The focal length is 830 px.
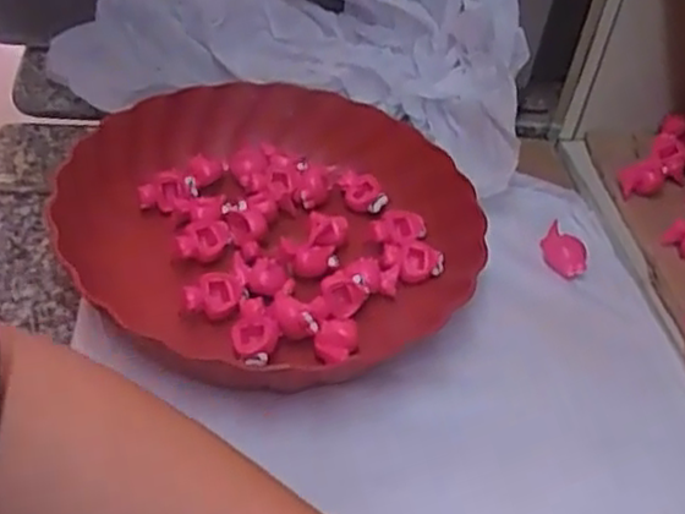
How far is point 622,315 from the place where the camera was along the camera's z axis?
50.6cm

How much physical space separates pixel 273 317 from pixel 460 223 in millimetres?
132

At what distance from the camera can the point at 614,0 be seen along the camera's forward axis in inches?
22.00

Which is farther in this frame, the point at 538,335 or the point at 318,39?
the point at 318,39

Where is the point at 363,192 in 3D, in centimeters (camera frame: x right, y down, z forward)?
(1.4, -4.3, 55.2)

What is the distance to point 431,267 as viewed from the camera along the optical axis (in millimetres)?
506

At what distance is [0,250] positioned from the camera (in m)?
0.508

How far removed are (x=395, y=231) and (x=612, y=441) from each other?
6.84 inches

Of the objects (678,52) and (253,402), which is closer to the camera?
(253,402)

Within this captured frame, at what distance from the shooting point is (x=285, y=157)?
559mm

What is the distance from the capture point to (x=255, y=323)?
1.485 ft

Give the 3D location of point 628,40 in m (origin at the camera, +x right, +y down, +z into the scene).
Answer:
(0.199, -0.151, 0.581)

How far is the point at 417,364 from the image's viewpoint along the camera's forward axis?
0.454m

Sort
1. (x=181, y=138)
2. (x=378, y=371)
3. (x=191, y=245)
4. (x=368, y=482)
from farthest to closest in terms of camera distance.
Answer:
(x=181, y=138)
(x=191, y=245)
(x=378, y=371)
(x=368, y=482)

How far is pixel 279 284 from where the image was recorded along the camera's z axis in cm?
47.7

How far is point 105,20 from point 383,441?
39.4 centimetres

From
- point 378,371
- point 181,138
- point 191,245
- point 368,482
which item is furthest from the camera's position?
point 181,138

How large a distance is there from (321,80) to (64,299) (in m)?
0.237

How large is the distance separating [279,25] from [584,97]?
229 mm

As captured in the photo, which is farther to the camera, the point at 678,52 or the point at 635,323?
the point at 678,52

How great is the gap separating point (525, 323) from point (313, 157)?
0.181m

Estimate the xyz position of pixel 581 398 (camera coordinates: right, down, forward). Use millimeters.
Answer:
(123, 72, 443)

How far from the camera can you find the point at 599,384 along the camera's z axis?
0.454 meters
